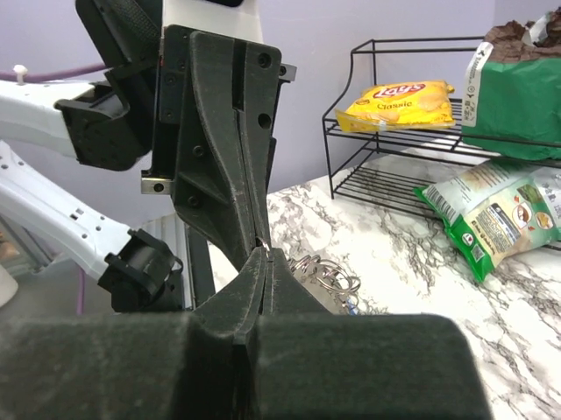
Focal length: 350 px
Estimate, in the real 3D scene, the distance from the green packet at (495, 214) to the point at (400, 283).
0.156 metres.
How far from the camera would you say the point at (522, 265) is?
0.472 metres.
Give me the depth of the green packet at (495, 214).
0.450 metres.
Say whether the point at (400, 283) is located less than 1 metre from the camera that shot this.
Yes.
Quick one: depth of the point at (502, 186)?
0.457 metres.
Tell me which of the point at (277, 132) and the point at (275, 277) sits nearer to the lens.
The point at (275, 277).
From where this photo was taken, how far away is the point at (10, 293)?
0.624 metres.
